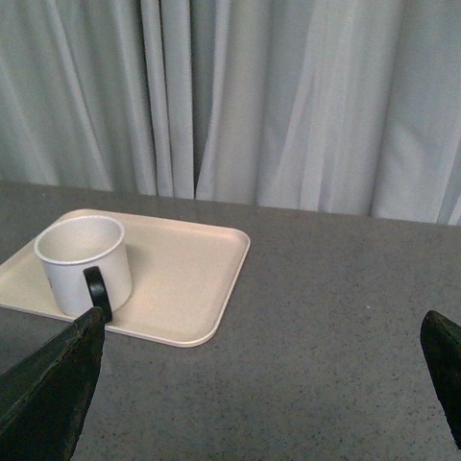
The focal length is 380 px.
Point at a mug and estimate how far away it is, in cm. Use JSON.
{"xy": [81, 250], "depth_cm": 44.9}
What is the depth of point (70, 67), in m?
0.585
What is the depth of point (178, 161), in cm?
64.2
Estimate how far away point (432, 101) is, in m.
0.479
